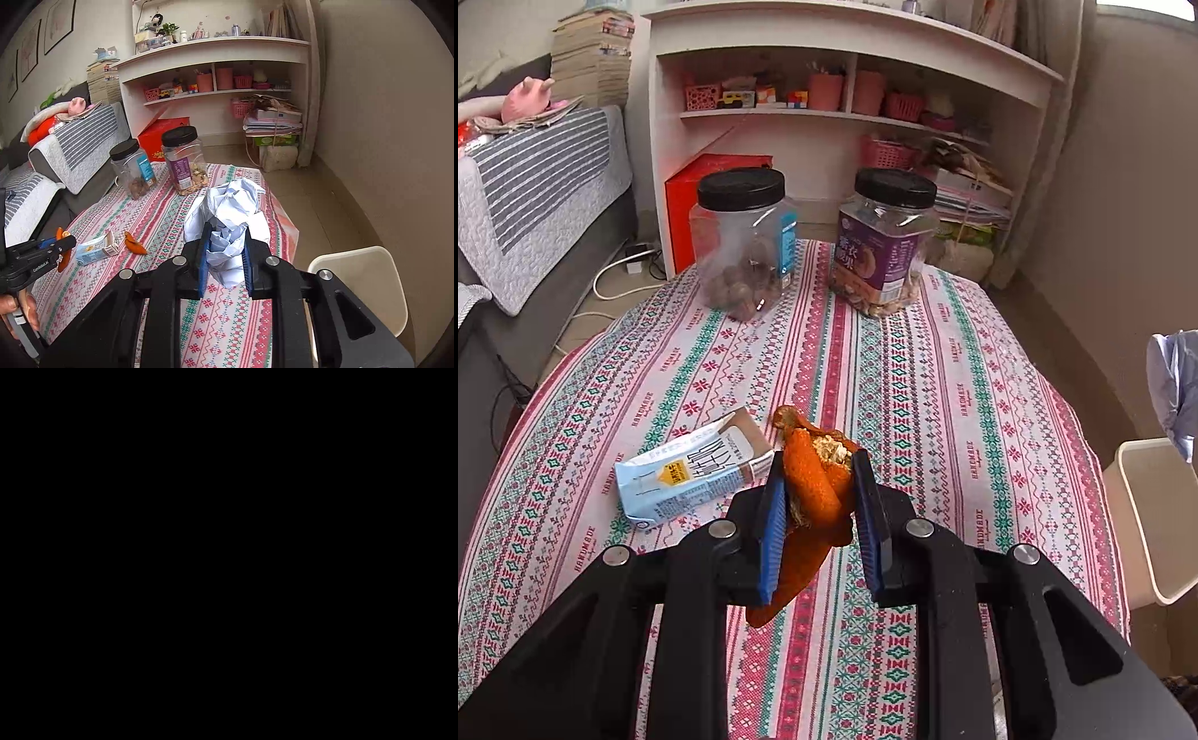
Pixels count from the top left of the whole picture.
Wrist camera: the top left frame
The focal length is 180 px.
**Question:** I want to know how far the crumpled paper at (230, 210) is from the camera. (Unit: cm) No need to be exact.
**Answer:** 9 centimeters

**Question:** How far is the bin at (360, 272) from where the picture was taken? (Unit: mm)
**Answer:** 295 millimeters

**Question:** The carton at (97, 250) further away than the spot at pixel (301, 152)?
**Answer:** no

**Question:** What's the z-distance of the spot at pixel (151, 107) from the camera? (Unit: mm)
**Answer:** 1053 millimeters

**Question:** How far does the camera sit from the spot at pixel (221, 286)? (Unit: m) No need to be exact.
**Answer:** 0.27 meters

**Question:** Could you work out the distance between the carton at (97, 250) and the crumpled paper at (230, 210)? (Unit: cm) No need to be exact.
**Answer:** 37 centimeters

